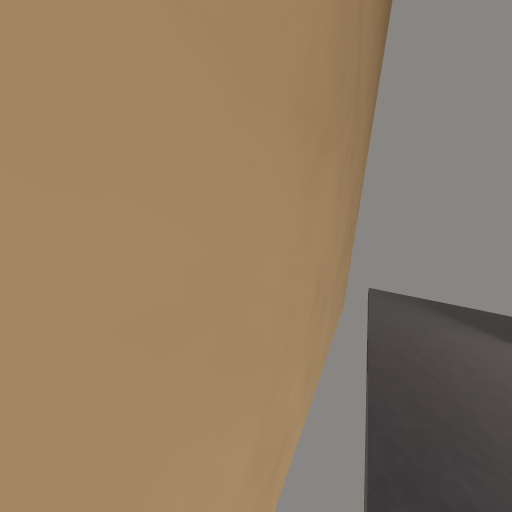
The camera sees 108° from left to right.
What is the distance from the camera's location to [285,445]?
412 millimetres

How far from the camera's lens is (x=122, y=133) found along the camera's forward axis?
7.2 centimetres

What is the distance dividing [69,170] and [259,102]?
0.458 ft

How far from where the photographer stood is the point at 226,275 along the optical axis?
141mm

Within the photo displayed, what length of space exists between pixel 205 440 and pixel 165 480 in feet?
0.117

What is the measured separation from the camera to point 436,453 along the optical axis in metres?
0.548

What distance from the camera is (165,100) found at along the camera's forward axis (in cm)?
8.4

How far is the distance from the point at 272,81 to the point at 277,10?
1.93 inches

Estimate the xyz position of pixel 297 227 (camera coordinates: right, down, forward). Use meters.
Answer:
(0.059, -0.041, 0.264)

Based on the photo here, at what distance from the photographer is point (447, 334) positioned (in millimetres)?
1209

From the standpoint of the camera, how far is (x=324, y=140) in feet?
1.039

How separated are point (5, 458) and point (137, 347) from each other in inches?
1.70

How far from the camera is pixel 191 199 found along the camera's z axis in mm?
104

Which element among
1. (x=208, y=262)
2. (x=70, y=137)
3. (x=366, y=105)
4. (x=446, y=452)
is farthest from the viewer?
(x=366, y=105)

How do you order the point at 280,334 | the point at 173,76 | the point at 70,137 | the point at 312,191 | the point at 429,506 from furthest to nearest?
1. the point at 429,506
2. the point at 312,191
3. the point at 280,334
4. the point at 173,76
5. the point at 70,137

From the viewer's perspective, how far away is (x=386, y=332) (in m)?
1.184

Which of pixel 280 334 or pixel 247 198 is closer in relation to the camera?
pixel 247 198

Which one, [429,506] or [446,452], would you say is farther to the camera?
[446,452]

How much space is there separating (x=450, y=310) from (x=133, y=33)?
7.782ft

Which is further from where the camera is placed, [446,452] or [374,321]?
[374,321]

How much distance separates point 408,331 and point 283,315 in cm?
140.8

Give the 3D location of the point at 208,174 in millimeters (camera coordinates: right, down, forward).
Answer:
(-29, -49, 112)

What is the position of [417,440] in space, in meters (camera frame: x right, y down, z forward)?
(0.506, 0.578, 0.579)
